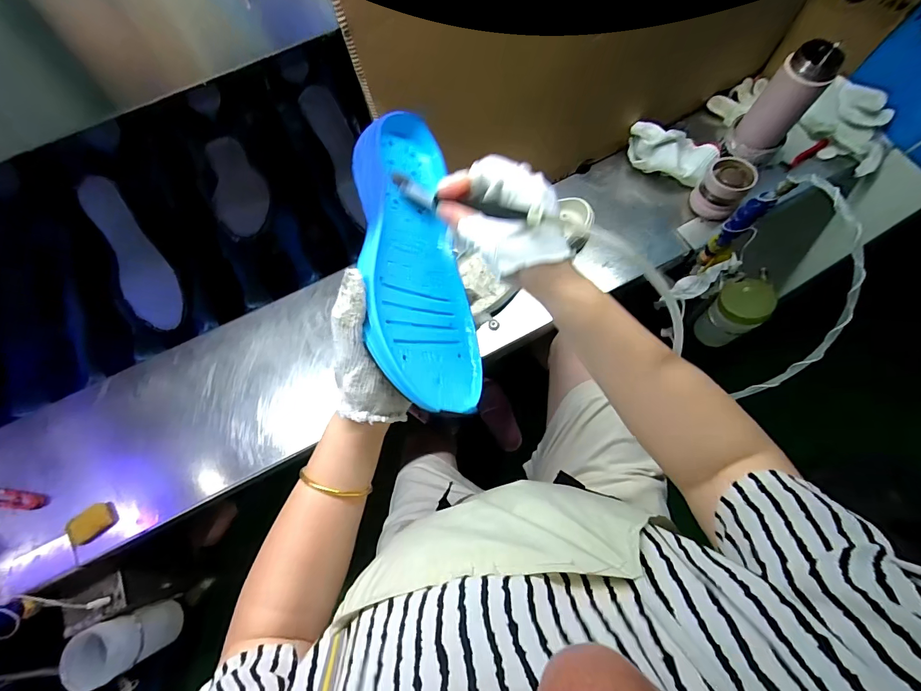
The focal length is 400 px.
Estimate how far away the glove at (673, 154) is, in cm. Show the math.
Edges: (629, 130), (718, 158)
True size ≈ 14.8 cm
Apparent size = √((718 - 629)² + (158 - 130)²) = 93 px
Distance = focal length × true size / apparent size = 400 × 14.8 / 93 = 63.7 cm
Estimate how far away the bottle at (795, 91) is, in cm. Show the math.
Edges: (832, 42), (738, 155)
True size ≈ 20.5 cm
Apparent size = √((832 - 738)² + (155 - 42)²) = 147 px
Distance = focal length × true size / apparent size = 400 × 20.5 / 147 = 55.8 cm
